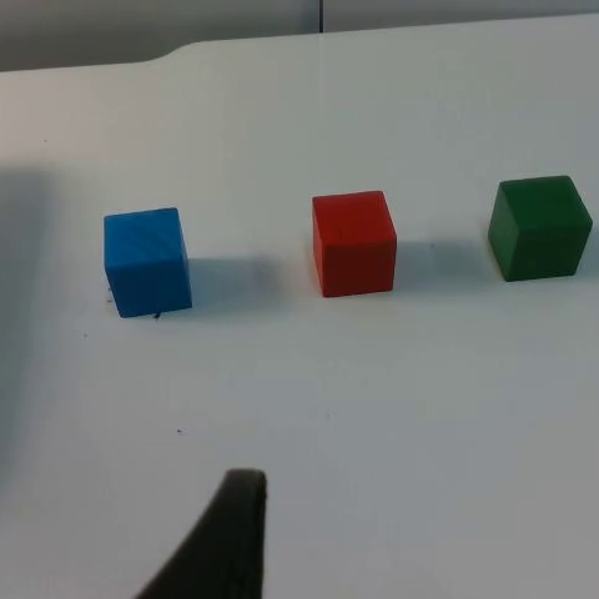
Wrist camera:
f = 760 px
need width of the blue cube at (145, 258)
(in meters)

about 0.051m

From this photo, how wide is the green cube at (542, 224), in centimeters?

about 7.4cm

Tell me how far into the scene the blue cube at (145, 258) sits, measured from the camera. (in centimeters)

about 47.9cm

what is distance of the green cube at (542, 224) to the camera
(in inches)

about 19.1in

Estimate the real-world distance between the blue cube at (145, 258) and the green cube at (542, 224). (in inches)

about 9.9in

